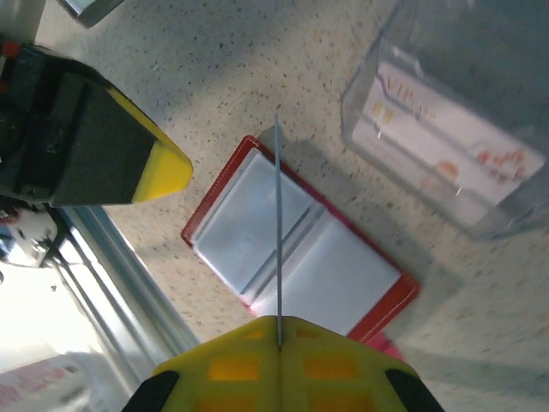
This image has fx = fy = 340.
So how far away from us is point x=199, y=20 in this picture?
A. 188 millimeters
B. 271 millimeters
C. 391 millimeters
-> B
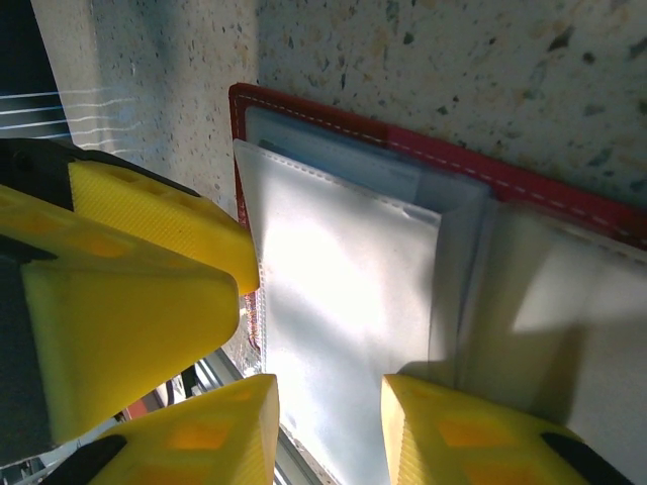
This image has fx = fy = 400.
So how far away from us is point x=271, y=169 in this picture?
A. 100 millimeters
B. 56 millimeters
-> A
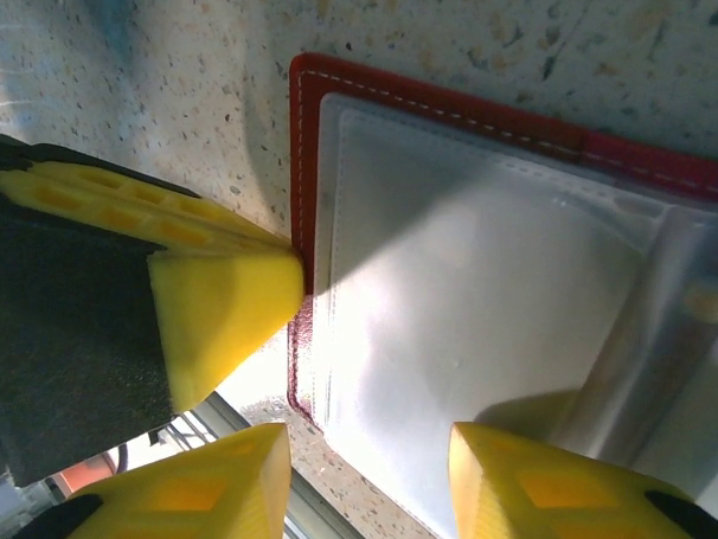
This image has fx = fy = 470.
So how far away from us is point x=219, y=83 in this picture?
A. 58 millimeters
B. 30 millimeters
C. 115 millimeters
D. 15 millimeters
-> C
